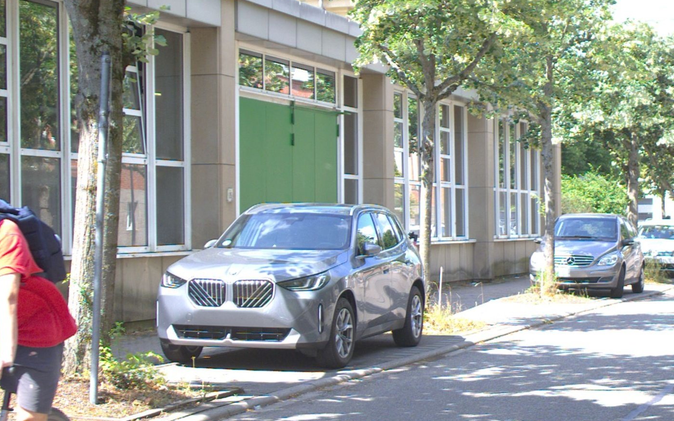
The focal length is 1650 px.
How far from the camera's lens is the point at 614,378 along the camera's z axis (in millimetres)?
15532

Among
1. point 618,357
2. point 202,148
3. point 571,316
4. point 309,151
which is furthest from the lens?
point 309,151

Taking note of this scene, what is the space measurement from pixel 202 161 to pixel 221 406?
34.0 feet

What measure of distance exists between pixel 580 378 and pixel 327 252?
118 inches

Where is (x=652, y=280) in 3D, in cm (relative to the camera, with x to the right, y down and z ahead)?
(645, 143, 3374)

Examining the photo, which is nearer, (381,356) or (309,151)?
(381,356)

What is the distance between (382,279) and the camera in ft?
57.1

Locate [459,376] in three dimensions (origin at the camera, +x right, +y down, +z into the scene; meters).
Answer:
(1.20, 1.62, 16.19)

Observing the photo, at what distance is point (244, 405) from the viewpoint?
13308 millimetres

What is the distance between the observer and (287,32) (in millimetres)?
24903

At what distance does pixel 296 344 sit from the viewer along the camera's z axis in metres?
15.9

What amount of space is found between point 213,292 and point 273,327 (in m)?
0.70

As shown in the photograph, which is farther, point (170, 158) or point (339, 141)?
point (339, 141)

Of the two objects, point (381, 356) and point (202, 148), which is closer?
point (381, 356)

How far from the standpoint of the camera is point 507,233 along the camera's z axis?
40.2 metres

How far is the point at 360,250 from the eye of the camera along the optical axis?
17.4 meters

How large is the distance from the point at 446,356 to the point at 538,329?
4.45m

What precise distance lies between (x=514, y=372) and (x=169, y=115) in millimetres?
7417

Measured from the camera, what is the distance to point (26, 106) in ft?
61.3

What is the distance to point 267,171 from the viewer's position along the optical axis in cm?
2549

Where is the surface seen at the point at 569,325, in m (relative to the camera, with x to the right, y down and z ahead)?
(3.33, 1.64, 23.65)

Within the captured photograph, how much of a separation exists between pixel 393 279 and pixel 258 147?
27.0 ft

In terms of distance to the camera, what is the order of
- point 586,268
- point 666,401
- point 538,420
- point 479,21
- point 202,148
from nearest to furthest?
point 538,420, point 666,401, point 479,21, point 202,148, point 586,268
